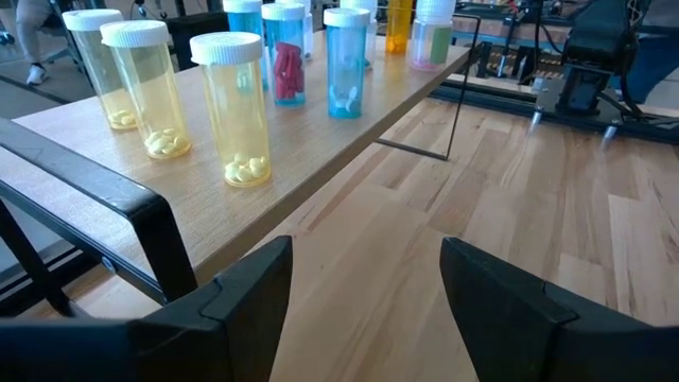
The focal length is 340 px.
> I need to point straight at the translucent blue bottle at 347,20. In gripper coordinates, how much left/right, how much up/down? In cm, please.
0.7 centimetres to the left, 8.1 centimetres up
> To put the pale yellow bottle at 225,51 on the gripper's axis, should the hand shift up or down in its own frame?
up
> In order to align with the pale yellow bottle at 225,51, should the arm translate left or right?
left
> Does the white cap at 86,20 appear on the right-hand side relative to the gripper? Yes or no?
no
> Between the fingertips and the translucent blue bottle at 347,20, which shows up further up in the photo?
the translucent blue bottle at 347,20
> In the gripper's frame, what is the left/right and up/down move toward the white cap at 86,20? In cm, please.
13.8 centimetres to the left, 7.9 centimetres up
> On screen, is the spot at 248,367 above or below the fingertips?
below
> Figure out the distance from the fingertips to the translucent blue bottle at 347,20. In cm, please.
14.3 centimetres
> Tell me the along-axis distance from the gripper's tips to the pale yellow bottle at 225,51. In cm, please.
3.5 centimetres
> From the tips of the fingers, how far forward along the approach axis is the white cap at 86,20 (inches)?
3.6 inches
